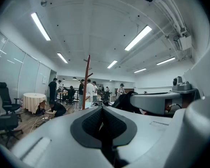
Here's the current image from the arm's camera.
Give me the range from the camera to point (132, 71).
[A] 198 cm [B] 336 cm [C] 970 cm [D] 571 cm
[D]
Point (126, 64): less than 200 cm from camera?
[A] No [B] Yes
[A]
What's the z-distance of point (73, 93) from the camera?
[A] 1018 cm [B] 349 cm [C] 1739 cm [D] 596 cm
[B]
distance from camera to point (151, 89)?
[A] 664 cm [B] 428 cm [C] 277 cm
[B]
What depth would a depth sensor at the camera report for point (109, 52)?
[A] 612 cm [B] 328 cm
[B]
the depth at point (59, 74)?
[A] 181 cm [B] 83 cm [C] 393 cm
[C]
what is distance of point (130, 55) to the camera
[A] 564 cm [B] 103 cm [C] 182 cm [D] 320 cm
[D]
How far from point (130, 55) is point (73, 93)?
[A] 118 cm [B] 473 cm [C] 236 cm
[B]
